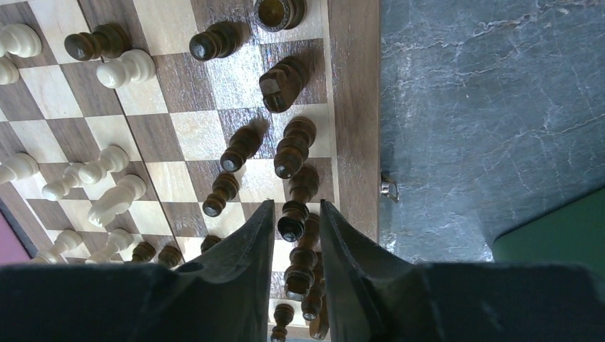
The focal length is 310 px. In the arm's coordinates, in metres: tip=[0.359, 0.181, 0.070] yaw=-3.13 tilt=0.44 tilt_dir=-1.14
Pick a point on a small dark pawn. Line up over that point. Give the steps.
Small dark pawn: pixel (225, 185)
Spot straight below the gripper: (296, 207)
Error right in the picture ~ -0.047 m
Error up in the picture ~ -0.006 m (measured parallel to the ground, though from here the point appears above the landing spot)
Picture right, in the arm's axes = (cos(yaw), sin(yaw)) = (cos(-3.13), sin(-3.13)) = (-1.000, -0.012)
Picture up, in the arm's axes = (-sin(yaw), cos(yaw)) = (0.012, -1.000)
Move = error right * picture right + error up * picture up = -0.047 * (-1.000, -0.012) + (-0.006) * (0.012, -1.000) = (0.047, 0.007) m
New position = tip + move = (0.359, 0.181) + (0.047, 0.007) = (0.406, 0.188) m
Length of the move = sqrt(0.047**2 + 0.007**2) = 0.048 m
Lined up already (within 0.02 m)? 0.048 >= 0.02, so no
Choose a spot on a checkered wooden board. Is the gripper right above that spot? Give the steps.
Checkered wooden board: pixel (170, 117)
Spot straight below the gripper: (296, 207)
Error right in the picture ~ -0.078 m
Error up in the picture ~ 0.032 m
Picture right, in the arm's axes = (cos(yaw), sin(yaw)) = (cos(-3.13), sin(-3.13)) = (-1.000, -0.012)
Picture up, in the arm's axes = (-sin(yaw), cos(yaw)) = (0.012, -1.000)
Move = error right * picture right + error up * picture up = -0.078 * (-1.000, -0.012) + 0.032 * (0.012, -1.000) = (0.078, -0.031) m
New position = tip + move = (0.359, 0.181) + (0.078, -0.031) = (0.437, 0.150) m
Length of the move = sqrt(0.078**2 + (-0.031)**2) = 0.084 m
Lined up (within 0.02 m)? 0.084 >= 0.02, so no
